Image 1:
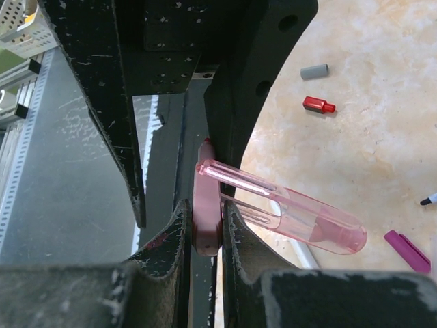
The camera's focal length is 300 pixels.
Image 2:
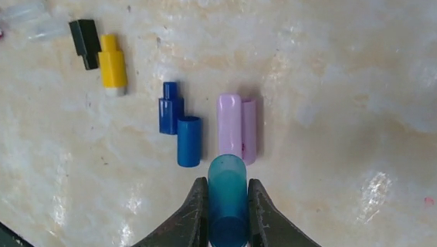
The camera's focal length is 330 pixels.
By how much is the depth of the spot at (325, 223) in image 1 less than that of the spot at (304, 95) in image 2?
1.9 inches
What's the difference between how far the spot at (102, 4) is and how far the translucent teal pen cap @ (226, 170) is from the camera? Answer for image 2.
4.2 inches
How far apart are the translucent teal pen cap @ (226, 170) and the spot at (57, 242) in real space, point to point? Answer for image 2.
10.6 inches
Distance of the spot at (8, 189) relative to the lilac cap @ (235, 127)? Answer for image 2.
10.6 inches
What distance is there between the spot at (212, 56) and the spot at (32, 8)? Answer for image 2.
5.8 inches
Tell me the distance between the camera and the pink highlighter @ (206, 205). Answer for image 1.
5.2 inches
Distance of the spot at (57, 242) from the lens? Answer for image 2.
12.8 inches
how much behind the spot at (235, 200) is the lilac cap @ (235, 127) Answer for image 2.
2.9 inches
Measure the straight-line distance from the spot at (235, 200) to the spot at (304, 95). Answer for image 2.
3.6 inches
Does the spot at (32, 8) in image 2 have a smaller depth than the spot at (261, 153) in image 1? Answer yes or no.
Yes
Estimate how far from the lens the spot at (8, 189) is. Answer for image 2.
13.4 inches
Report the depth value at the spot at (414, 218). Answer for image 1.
10.2 inches
